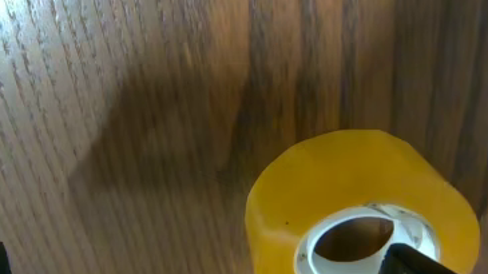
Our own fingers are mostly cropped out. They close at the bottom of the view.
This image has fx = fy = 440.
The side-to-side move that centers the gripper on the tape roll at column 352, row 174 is 4 centimetres right.
